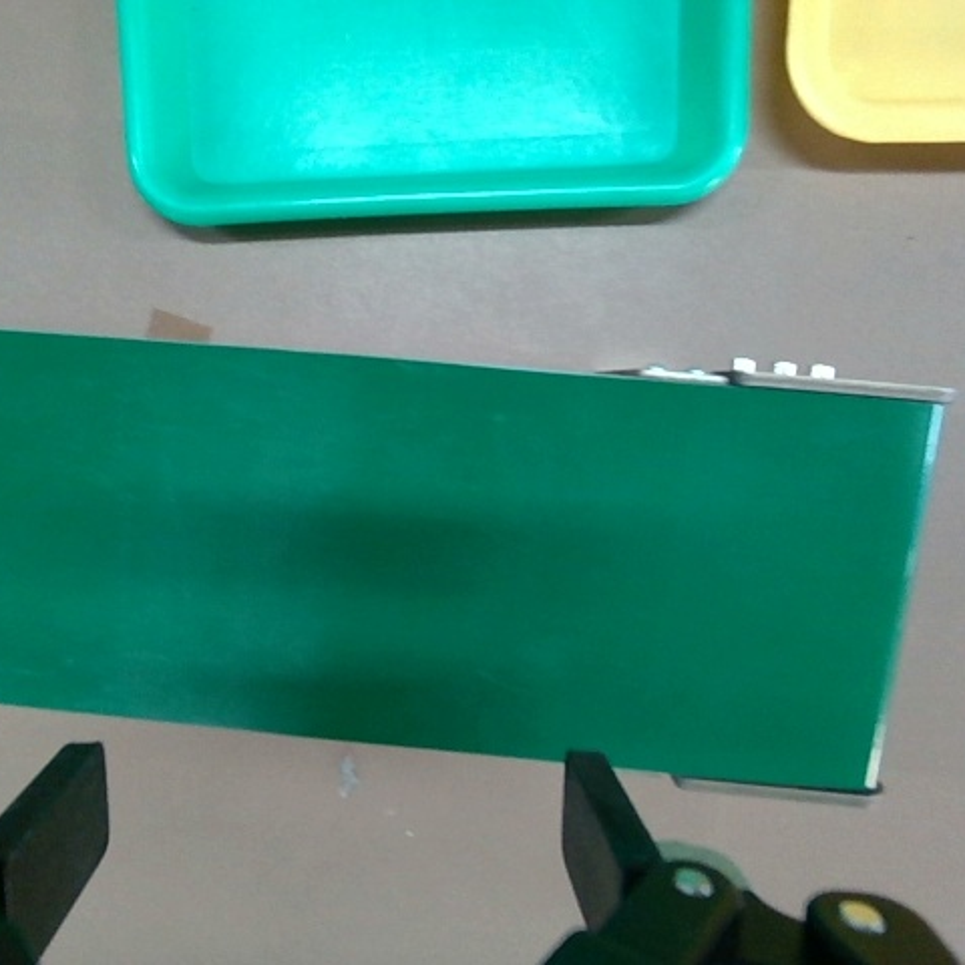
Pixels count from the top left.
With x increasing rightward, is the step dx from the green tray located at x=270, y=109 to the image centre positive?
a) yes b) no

a

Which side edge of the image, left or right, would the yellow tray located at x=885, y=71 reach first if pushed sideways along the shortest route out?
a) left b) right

b

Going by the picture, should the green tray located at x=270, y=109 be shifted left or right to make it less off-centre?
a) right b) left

a

